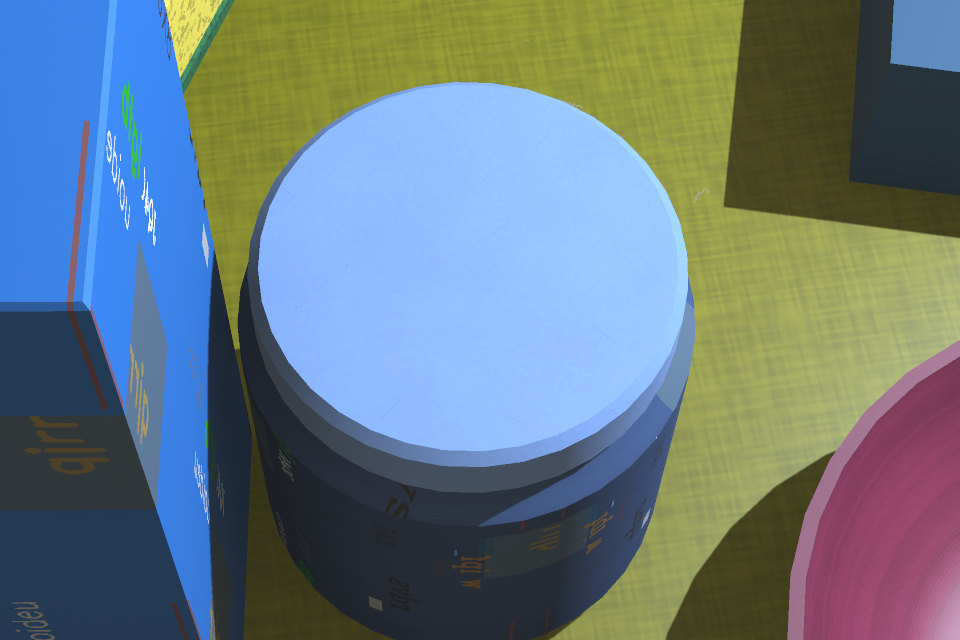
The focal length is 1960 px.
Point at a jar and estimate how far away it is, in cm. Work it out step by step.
Position in the image: (465, 359)
Edge pixels: (241, 361), (690, 361)
Apparent span = 690 - 241 = 449 px
Real span ≈ 8.1 cm
Depth = focal length · real span / apparent span = 1960 · 8.1 / 449 = 35.4 cm
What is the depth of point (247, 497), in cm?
41.5
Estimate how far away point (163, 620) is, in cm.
32.0
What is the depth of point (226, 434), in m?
0.373
